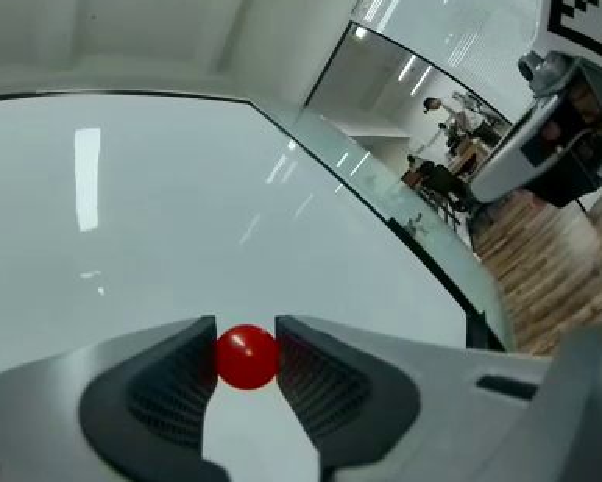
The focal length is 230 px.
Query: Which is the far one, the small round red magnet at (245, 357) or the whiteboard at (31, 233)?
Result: the whiteboard
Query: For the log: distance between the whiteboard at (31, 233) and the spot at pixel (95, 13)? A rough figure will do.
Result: approximately 210 centimeters
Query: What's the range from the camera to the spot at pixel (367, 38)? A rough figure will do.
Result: approximately 214 centimeters
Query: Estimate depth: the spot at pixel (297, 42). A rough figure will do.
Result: approximately 177 centimeters
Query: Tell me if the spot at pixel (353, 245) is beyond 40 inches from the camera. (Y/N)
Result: N
